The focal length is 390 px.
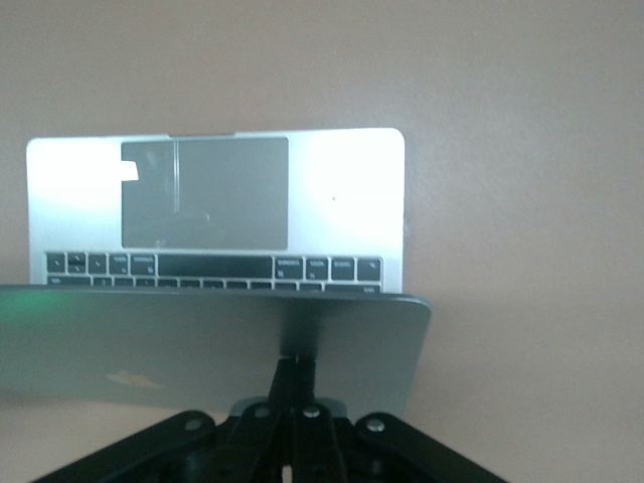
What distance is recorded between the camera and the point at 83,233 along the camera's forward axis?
0.310 m

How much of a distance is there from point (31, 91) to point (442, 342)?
1.269ft

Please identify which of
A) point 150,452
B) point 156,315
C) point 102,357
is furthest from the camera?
point 102,357

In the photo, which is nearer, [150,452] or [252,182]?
[150,452]

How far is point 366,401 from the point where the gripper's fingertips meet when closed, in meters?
0.040

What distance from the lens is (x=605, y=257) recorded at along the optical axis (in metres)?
0.268

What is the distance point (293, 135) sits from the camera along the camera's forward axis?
284 mm

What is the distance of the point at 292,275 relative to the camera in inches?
11.31

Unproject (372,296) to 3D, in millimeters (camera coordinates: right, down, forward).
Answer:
(16, 18, 131)

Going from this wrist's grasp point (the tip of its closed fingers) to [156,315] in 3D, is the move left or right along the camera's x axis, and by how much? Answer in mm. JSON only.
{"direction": "left", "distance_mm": 56}

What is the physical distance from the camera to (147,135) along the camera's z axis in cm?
30.7

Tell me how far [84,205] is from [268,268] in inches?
6.30

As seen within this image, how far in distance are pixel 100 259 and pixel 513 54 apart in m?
0.347

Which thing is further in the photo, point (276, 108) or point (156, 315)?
point (276, 108)

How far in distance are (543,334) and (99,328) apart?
27.6cm

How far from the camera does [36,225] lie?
316 mm

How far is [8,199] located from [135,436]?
12.66 inches

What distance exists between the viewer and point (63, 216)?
12.30 inches

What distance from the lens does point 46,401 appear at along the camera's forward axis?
1.069ft

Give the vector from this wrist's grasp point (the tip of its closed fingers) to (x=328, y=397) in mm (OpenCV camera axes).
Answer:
(13, 14, 22)

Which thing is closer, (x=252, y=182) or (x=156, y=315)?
(x=156, y=315)

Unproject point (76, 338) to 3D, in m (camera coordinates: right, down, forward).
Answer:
(-0.112, 0.043, 0.175)

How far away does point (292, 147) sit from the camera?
0.285 meters

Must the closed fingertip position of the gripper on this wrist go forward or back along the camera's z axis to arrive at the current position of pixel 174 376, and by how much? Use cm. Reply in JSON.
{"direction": "forward", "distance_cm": 2.8}

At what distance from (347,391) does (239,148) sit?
19.3cm

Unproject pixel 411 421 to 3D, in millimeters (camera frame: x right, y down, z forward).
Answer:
(64, 132, 287)

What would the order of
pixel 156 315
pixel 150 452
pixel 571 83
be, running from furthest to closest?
pixel 571 83
pixel 156 315
pixel 150 452
